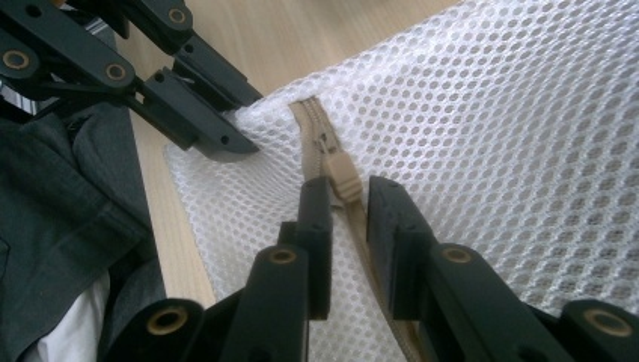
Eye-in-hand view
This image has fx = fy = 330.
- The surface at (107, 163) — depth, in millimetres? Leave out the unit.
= 276
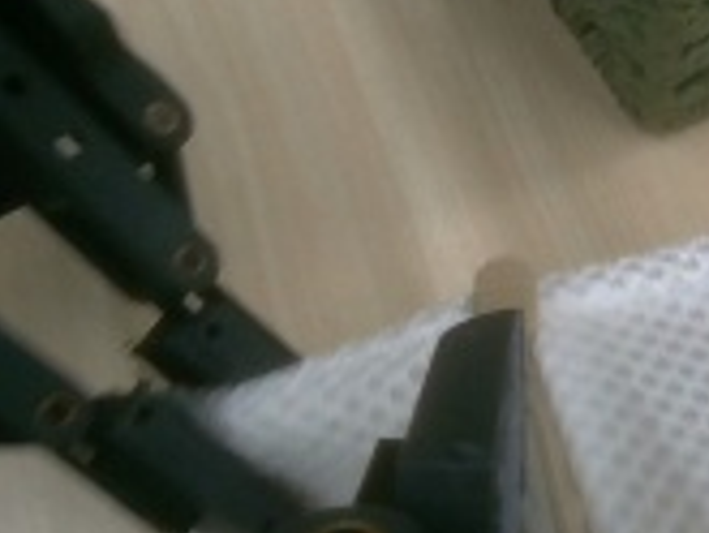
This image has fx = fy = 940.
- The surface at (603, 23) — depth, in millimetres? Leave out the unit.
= 209
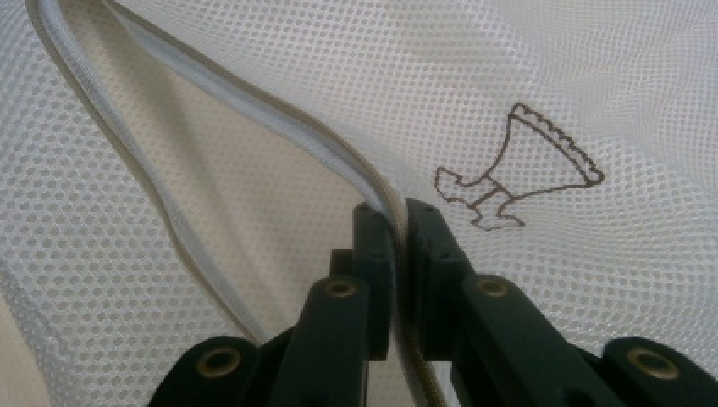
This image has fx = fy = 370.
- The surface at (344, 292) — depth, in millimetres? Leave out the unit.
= 72
